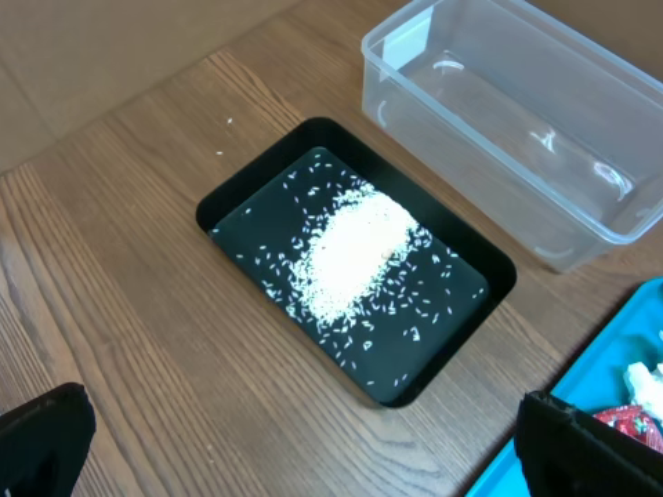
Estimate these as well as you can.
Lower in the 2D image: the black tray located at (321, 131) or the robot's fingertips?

the robot's fingertips

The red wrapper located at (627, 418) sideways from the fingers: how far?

26.8 centimeters to the right

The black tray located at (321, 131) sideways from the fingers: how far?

1.7 centimeters to the right

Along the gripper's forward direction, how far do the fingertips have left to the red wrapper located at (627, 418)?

19.9 centimeters

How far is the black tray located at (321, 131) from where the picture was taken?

50.0 centimeters

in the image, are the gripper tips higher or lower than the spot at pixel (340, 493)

higher

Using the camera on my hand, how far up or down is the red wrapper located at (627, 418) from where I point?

21.6 centimeters down

